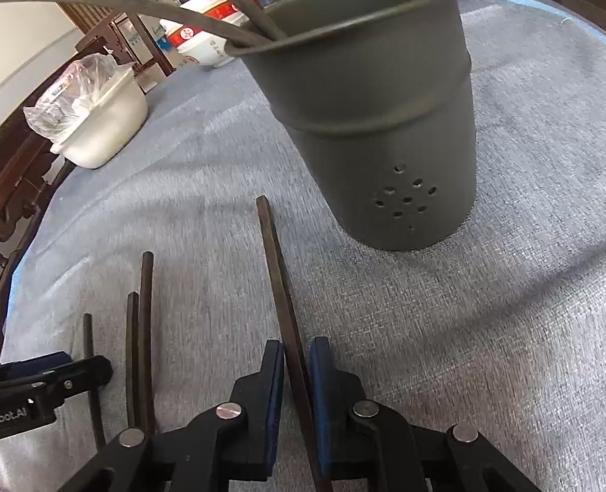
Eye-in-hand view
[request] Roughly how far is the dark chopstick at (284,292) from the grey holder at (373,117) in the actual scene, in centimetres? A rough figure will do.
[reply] Close to 9 centimetres.
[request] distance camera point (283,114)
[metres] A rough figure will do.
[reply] Point (283,114) sits about 0.10 metres away.
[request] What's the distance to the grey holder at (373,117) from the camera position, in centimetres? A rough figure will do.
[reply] Maybe 8 centimetres.
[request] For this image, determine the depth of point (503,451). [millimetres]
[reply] The depth is 75 millimetres.
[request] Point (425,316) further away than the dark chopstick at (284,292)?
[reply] no
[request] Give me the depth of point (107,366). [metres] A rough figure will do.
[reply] Its depth is about 0.16 metres.
